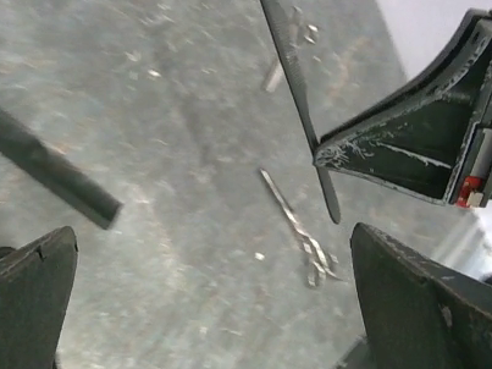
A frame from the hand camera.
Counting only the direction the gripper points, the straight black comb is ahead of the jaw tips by 18.1 cm.
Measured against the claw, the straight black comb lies right.
